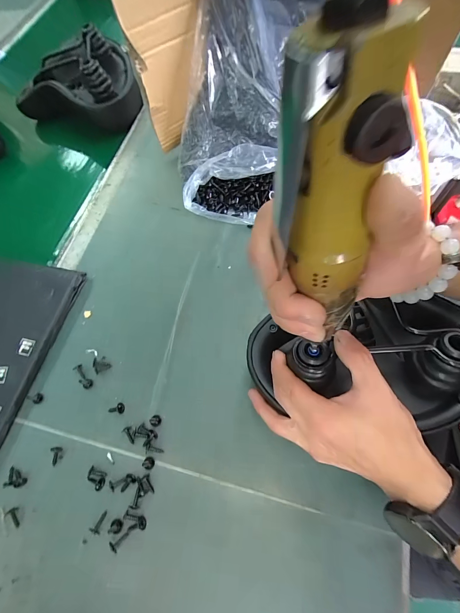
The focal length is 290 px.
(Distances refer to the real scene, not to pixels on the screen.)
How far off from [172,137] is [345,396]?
20.17 inches

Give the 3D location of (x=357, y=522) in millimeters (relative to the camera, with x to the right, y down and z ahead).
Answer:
(132, 223, 299)

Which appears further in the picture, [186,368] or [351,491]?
[186,368]

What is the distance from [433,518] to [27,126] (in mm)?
1207

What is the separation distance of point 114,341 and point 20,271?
0.606 ft

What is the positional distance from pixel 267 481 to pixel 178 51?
0.61m

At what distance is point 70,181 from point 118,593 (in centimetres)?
75.7

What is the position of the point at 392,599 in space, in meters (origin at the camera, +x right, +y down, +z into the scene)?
(0.156, 0.280, 0.277)

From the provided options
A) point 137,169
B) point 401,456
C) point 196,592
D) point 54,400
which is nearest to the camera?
point 401,456

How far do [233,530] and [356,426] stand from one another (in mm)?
187

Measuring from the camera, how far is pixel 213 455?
0.34 meters

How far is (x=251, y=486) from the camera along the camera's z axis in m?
0.32

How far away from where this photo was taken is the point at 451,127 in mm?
614

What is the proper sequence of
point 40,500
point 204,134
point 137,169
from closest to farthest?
point 40,500, point 204,134, point 137,169

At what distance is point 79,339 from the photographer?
410 mm

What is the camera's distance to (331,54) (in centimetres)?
7.7

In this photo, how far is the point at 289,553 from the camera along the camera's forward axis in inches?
11.61

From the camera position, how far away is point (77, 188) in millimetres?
703

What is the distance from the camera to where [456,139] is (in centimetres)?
61.9

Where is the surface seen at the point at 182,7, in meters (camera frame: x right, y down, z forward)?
(-0.065, -0.405, 0.393)

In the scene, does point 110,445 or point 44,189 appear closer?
point 110,445

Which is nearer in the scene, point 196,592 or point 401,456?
point 401,456

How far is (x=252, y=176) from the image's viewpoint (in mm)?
467
